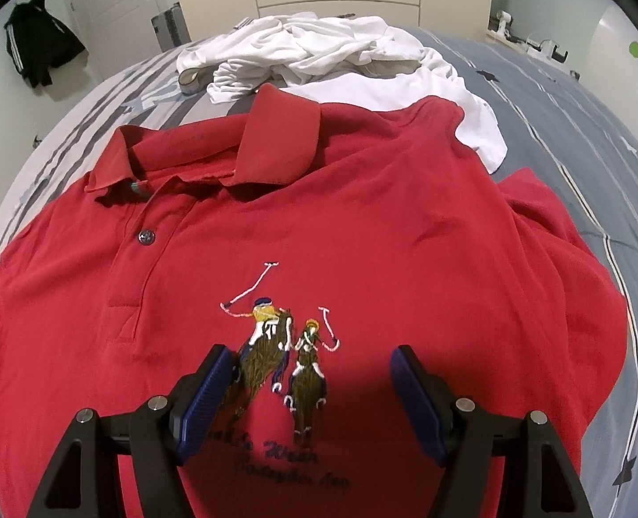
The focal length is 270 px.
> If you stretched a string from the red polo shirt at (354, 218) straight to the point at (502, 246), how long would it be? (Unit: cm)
9cm.
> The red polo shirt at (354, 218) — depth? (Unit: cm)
15cm.
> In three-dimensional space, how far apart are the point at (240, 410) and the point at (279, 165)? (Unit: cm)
14cm.
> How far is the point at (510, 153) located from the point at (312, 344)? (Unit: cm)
26cm.
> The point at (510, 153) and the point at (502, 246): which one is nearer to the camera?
The point at (502, 246).
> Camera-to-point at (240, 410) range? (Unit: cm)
10cm.
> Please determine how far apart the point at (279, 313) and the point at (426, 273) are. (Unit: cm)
8cm.
